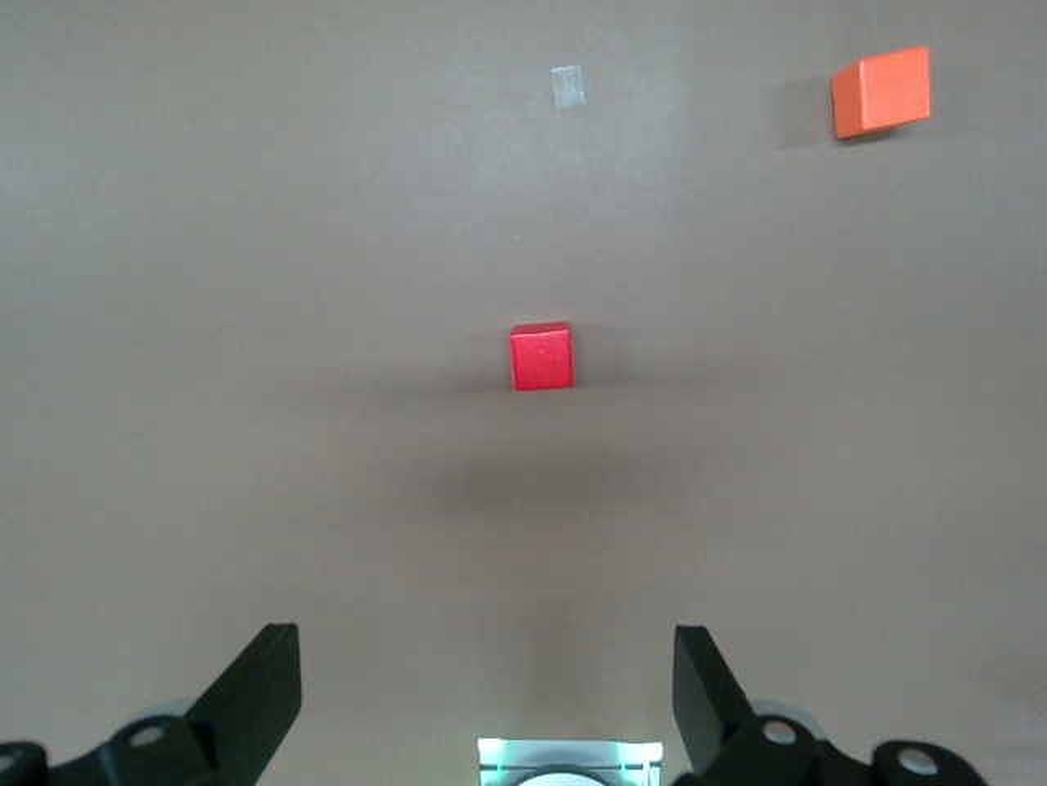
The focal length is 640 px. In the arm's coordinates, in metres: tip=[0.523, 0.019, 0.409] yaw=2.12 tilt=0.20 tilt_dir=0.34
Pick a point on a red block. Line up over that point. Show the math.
Red block: pixel (543, 364)
Going straight down, the gripper lands at: (533, 351)
Gap right in the picture ≈ 0.008 m
Gap up in the picture ≈ -0.011 m
Picture right, in the arm's axes = (cos(yaw), sin(yaw)) = (cos(2.12), sin(2.12)) = (-0.522, 0.853)
Picture up, in the arm's axes = (-sin(yaw), cos(yaw)) = (-0.853, -0.522)
Move = gap right * picture right + gap up * picture up = 0.008 * (-0.522, 0.853) + (-0.011) * (-0.853, -0.522) = (0.005, 0.013) m
Goal = tip + move = (0.523, 0.019) + (0.005, 0.013) = (0.528, 0.032) m
Length of the move = sqrt(0.005^2 + 0.013^2) = 0.014 m
Lined up already (within 0.02 m)? 0.014 < 0.02, so yes
